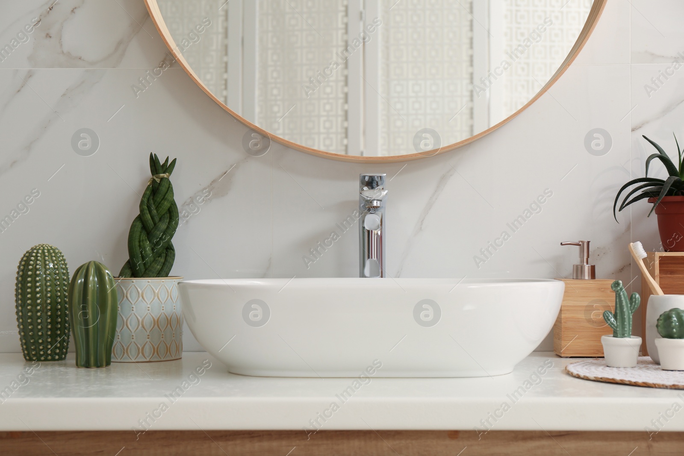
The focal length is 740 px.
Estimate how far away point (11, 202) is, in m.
1.26
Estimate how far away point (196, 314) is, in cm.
96.2
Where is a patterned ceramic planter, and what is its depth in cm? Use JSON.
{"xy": [148, 321], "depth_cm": 111.2}
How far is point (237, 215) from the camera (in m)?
1.25
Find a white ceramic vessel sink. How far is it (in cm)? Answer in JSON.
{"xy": [370, 325], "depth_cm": 92.2}
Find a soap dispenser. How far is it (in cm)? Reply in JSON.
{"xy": [582, 309], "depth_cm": 112.7}
